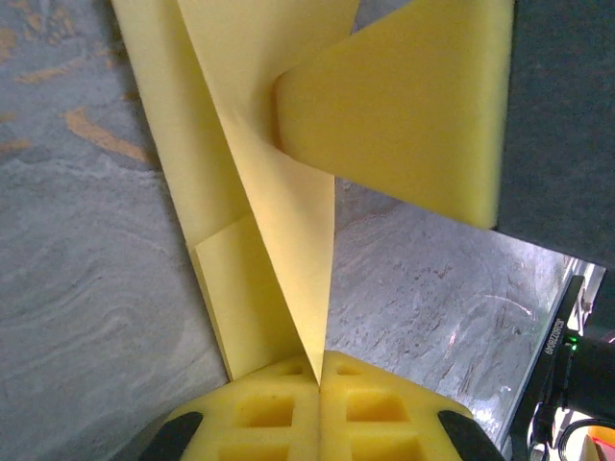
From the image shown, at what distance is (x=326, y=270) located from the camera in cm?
9.5

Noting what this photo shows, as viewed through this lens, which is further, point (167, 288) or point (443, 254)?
point (443, 254)

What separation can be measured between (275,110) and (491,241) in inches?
5.98

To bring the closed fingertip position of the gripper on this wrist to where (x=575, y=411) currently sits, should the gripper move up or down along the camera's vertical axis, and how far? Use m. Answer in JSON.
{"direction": "down", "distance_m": 0.114}

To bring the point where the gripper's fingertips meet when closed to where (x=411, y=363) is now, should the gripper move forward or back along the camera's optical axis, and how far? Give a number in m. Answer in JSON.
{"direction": "forward", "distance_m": 0.046}

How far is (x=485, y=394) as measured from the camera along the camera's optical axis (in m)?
0.21

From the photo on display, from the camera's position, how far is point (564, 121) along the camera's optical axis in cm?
4.6

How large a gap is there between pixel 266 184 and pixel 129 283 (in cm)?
3.1

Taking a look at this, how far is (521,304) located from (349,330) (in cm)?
18.6

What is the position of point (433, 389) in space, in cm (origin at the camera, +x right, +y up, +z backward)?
(5.1, -6.6, -15.6)

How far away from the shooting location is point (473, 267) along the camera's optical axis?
17.5 centimetres

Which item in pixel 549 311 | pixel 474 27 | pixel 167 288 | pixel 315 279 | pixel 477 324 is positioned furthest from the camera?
pixel 549 311

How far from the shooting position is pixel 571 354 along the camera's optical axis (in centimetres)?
30.0

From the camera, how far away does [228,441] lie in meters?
0.06

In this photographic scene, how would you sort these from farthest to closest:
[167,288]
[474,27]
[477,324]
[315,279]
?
[477,324] > [315,279] > [167,288] > [474,27]

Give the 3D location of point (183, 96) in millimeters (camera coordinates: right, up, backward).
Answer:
(-22, 23, -63)

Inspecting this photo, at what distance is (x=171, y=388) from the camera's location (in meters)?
0.07

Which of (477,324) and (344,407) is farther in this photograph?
(477,324)

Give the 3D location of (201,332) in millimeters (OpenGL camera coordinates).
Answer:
(-22, -20, -74)

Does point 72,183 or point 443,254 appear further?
point 443,254

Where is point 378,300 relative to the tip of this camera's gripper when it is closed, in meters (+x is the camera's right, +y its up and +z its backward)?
(0.019, 0.013, -0.026)

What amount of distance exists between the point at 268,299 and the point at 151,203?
31 mm

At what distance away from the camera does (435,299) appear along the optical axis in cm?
14.9

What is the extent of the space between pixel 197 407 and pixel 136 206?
0.04m

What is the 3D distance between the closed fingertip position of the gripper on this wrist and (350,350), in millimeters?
20

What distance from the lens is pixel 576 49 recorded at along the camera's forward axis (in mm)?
44
